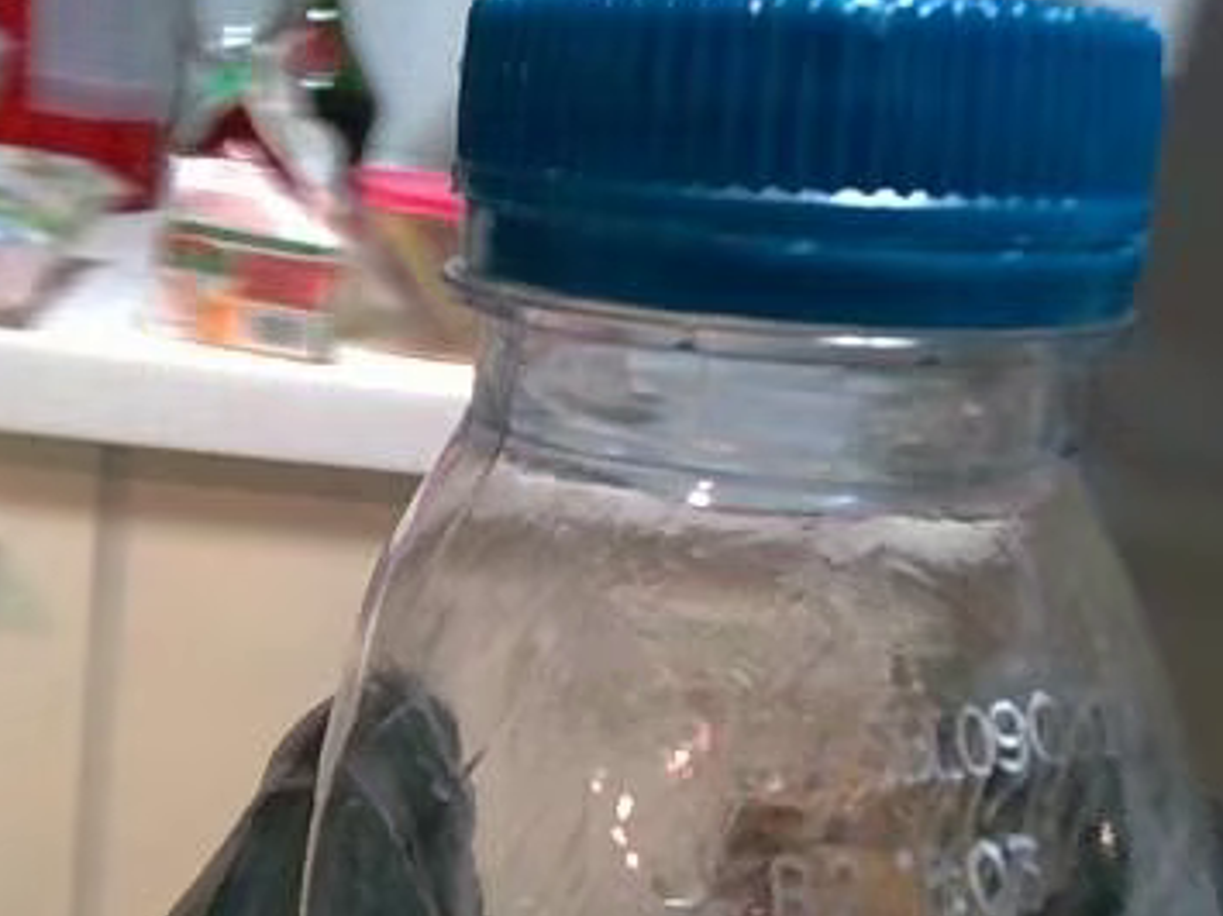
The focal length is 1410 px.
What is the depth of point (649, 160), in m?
0.062
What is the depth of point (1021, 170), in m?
0.062
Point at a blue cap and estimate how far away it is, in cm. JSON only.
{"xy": [807, 149], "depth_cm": 6.1}
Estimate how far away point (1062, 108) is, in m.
0.062
